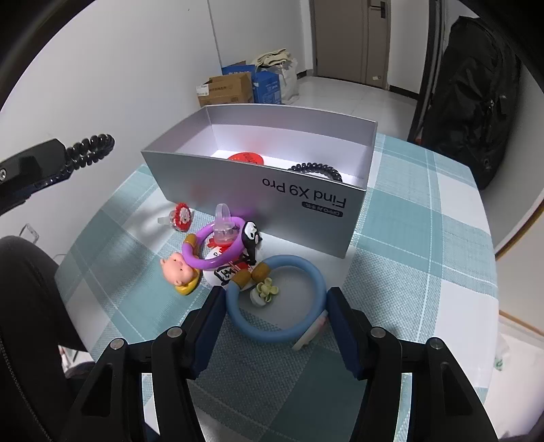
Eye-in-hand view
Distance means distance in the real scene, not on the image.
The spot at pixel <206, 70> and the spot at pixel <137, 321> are 129.1 cm apart.
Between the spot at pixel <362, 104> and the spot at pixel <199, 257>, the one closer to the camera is the spot at pixel <199, 257>.
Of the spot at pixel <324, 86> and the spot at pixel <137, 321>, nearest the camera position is the spot at pixel <137, 321>.
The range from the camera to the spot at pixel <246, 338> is 11.3 cm.
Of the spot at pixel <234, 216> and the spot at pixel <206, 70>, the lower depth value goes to the spot at pixel <234, 216>.
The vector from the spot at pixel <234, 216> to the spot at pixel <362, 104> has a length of 167.8 cm.
